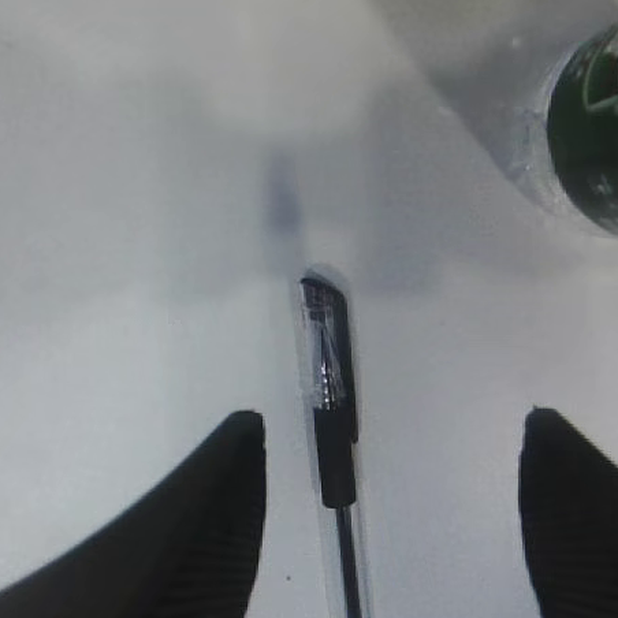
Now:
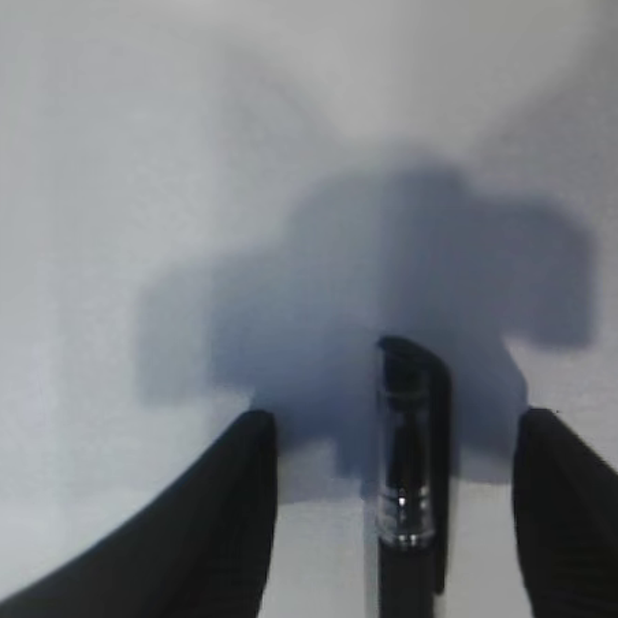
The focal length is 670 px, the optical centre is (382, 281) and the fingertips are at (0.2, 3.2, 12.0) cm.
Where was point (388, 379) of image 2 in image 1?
[308, 300]
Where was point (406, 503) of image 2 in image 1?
[327, 379]
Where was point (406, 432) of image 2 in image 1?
[322, 331]
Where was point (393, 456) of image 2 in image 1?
[317, 349]
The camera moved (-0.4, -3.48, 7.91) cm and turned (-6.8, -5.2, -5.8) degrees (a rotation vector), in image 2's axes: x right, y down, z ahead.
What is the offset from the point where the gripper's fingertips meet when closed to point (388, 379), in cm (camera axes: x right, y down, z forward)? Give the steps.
In image 1: (308, 300)
Lens distortion: small
Corrected for the turn = (308, 300) rotated by (6.8, 5.2, 5.8) degrees = (371, 216)
Disparity in y = 216 - 379 = -163 px
Pixels from centre = 216 - 281 = -65 px
Depth = (focal length × move down - pixels from centre × move ahead) / disparity = (670 × (-3.48) - (-65) × 7.91) / (-163) = (-2331.6 - (-514.15)) / (-163) = -1817.45 / (-163) = 11.2 cm
Right of the camera = (x - centre x) × depth / focal length = (388 - 382) × 11.2 / 670 = 0.1 cm
Down from the camera = (y - centre y) × depth / focal length = (379 - 281) × 11.2 / 670 = 1.6 cm
Offset = (right, down, depth) - fingertips = (0.1, 1.6, 11.2) - (0.2, 3.2, 12.0) = (-0.1, -1.6, -0.8) cm
If I closed now, would that point be between the fingertips? maybe
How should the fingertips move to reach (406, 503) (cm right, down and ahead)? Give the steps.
In image 1: (327, 379)
Lens distortion: small
Corrected for the turn = (327, 379) rotated by (6.8, 5.2, 5.8) degrees = (383, 296)
Disparity in y = 296 - 503 = -207 px
Pixels from centre = 296 - 281 = 15 px
Depth = (focal length × move down - pixels from centre × move ahead) / disparity = (670 × (-3.48) - 15 × 7.91) / (-207) = (-2331.6 - 118.65) / (-207) = -2450.25 / (-207) = 11.8 cm
Right of the camera = (x - centre x) × depth / focal length = (406 - 382) × 11.8 / 670 = 0.4 cm
Down from the camera = (y - centre y) × depth / focal length = (503 - 281) × 11.8 / 670 = 3.9 cm
Offset = (right, down, depth) - fingertips = (0.4, 3.9, 11.8) - (0.2, 3.2, 12.0) = (0.2, 0.7, -0.2) cm
If I closed now, would that point be between the fingertips? yes
